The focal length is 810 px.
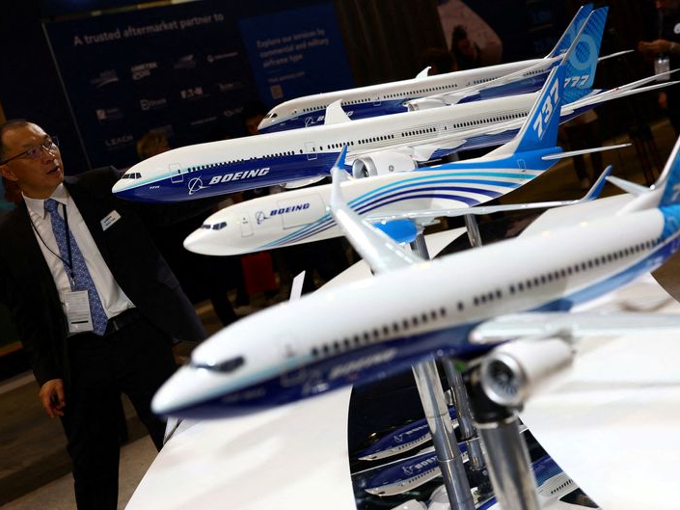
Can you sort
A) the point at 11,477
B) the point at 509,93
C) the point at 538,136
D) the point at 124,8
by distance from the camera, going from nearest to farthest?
the point at 538,136 → the point at 509,93 → the point at 11,477 → the point at 124,8

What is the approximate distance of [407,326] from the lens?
2.42m

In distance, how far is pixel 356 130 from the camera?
454cm

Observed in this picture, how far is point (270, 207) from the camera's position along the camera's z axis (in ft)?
12.1

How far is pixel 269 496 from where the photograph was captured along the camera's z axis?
434cm

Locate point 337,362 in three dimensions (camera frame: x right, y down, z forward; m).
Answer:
(-0.01, 0.31, 2.38)

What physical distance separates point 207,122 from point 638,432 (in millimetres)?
8292

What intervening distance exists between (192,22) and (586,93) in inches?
280

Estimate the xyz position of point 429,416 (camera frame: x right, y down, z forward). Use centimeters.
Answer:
(43, 78, 391)

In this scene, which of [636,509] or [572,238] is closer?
[572,238]

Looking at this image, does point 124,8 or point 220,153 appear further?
point 124,8

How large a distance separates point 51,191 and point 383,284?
299cm

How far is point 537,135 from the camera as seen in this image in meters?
3.99

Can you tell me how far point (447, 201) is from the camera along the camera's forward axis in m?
3.77

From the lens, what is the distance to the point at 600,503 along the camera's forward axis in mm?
3419

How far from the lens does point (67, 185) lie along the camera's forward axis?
15.9 feet

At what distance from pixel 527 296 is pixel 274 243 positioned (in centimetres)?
149

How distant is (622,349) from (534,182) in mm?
7746

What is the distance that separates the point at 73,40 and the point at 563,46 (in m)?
6.81

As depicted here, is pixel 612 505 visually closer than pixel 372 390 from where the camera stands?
Yes

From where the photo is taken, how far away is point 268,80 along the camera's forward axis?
11.2 metres

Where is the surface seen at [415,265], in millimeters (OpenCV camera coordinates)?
(238, 34, 2574)

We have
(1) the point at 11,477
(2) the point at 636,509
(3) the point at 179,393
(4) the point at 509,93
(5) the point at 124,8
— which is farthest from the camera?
(5) the point at 124,8
